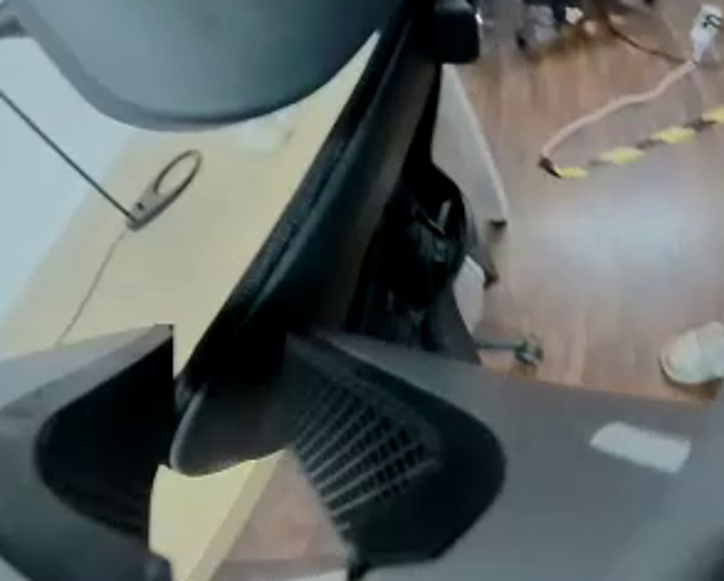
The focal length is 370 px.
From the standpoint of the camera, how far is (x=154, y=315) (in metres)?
0.47

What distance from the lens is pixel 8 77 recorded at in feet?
2.02

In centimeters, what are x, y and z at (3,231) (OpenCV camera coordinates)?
(-98.0, -8.8, 73.5)

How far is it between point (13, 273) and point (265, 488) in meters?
1.02

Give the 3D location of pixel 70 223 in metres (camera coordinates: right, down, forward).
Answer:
(-0.809, -0.138, 0.840)

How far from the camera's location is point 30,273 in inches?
32.47

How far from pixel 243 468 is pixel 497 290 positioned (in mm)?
895

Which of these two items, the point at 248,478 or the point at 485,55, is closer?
the point at 248,478

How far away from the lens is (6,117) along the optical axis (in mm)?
649

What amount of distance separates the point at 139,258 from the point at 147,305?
12.1 centimetres

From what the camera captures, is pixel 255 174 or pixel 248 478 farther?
pixel 255 174

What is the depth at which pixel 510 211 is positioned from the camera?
114.2 centimetres

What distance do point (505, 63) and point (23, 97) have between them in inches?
69.65

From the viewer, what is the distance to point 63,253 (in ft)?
2.48

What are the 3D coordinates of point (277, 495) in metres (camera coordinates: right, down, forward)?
(-0.062, 0.185, 0.335)

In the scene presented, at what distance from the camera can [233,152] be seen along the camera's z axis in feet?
1.86

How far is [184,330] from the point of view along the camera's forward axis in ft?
1.41

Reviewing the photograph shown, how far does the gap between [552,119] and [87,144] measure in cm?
153.6

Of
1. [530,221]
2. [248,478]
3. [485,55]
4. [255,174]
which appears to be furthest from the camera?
[485,55]

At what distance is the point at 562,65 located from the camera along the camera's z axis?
122.1 centimetres

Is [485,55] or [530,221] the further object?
[485,55]

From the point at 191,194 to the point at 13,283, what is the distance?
75.1cm

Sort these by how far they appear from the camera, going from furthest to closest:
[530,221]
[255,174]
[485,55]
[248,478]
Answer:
1. [485,55]
2. [530,221]
3. [255,174]
4. [248,478]
